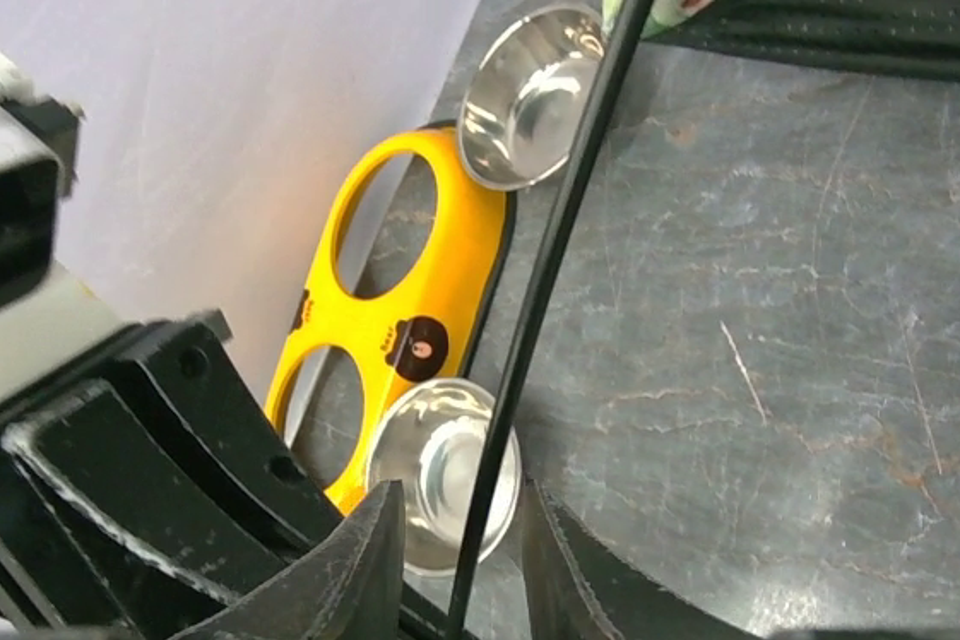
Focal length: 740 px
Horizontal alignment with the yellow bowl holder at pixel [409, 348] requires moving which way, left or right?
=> Pretty sure it's left.
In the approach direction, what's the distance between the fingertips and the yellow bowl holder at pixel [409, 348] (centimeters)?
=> Around 31.3 centimeters forward.
